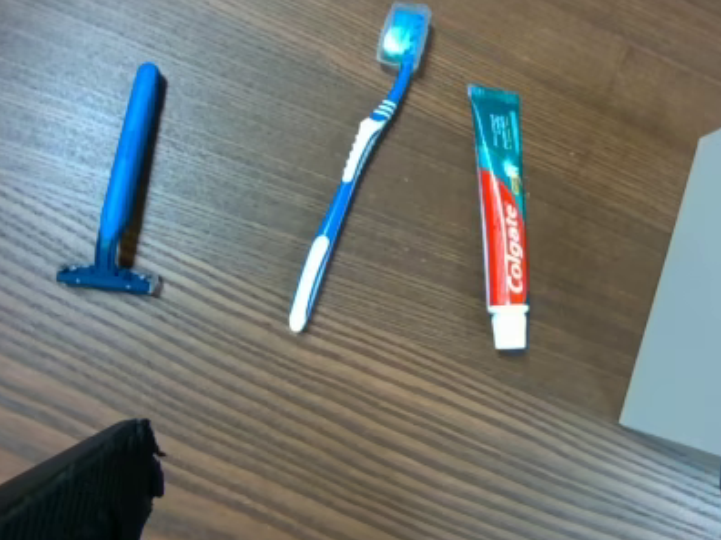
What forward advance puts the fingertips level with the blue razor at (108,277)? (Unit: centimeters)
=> 16.6 centimeters.
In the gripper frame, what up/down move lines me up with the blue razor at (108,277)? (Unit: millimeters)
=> 63 millimeters down.
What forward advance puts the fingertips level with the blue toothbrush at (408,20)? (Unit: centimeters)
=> 26.9 centimeters.
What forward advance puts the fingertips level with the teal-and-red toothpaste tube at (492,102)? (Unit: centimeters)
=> 25.6 centimeters.
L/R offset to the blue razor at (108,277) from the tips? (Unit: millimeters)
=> 155 millimeters left.
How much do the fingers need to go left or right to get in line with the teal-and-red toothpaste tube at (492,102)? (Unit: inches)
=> 1.1 inches right.
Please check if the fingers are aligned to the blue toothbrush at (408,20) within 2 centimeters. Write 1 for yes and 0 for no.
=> 0
